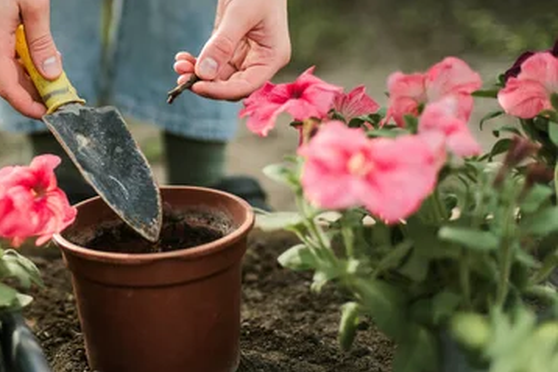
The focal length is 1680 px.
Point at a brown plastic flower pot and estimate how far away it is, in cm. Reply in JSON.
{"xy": [161, 290], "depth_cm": 141.1}
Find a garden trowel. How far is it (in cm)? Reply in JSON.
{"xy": [100, 150], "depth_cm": 149.0}
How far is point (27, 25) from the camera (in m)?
1.502
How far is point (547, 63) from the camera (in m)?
1.365
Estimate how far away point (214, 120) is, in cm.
194.3
